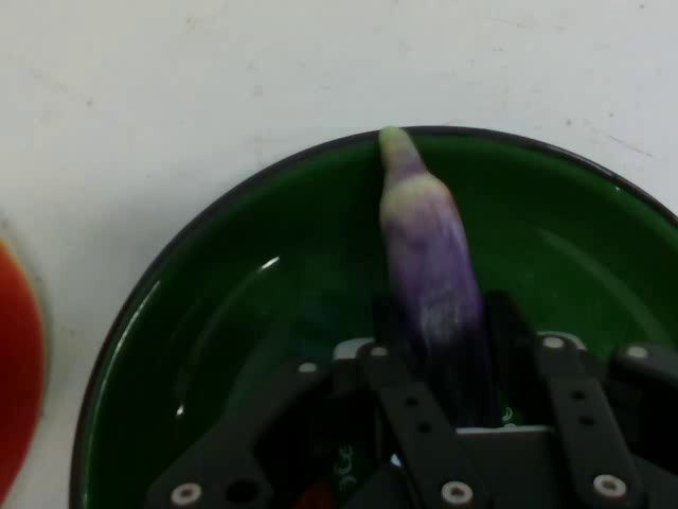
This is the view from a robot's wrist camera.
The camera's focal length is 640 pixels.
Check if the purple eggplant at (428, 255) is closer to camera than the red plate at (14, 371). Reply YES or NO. YES.
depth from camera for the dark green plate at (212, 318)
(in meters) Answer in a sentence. The dark green plate at (212, 318) sits 0.213 m from the camera.
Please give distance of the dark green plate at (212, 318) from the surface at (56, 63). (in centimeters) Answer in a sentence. The distance separating the dark green plate at (212, 318) and the surface at (56, 63) is roughly 11.6 cm.
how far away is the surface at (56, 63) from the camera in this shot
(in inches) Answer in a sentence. The distance between the lens and the surface at (56, 63) is 9.5 in.
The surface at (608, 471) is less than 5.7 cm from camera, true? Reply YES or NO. NO.
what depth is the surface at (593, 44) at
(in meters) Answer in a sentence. The distance between the lens and the surface at (593, 44) is 0.236 m.
